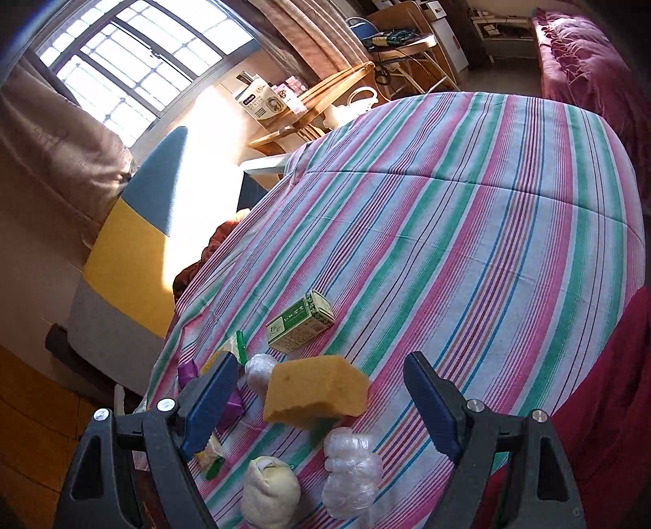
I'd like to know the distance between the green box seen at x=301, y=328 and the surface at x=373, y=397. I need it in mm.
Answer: 100 mm
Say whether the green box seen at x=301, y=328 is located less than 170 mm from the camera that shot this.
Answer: no
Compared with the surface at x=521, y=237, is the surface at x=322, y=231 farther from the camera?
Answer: yes
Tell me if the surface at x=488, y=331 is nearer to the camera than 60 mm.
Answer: no
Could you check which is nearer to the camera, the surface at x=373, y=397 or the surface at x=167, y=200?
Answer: the surface at x=373, y=397
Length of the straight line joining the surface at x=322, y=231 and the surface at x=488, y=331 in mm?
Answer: 257 mm
